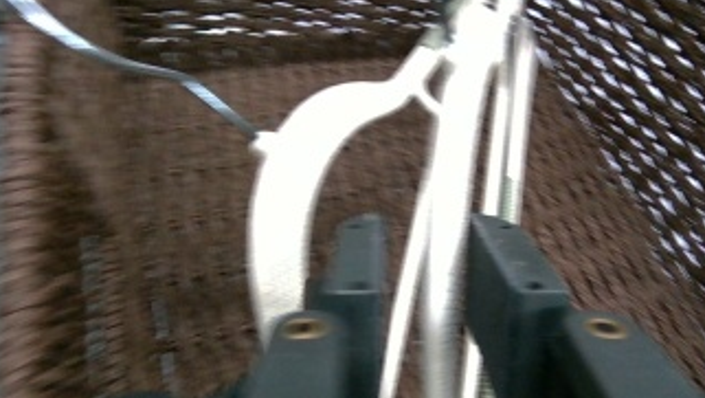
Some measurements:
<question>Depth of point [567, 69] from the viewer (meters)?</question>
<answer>0.293 m</answer>
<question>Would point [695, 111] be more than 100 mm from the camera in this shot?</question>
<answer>yes</answer>
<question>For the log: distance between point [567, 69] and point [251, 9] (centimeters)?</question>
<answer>19.1 cm</answer>
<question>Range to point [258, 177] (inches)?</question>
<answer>9.0 in</answer>
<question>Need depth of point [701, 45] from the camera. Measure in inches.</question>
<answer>8.2 in</answer>
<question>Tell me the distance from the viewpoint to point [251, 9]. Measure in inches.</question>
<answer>10.0 in</answer>
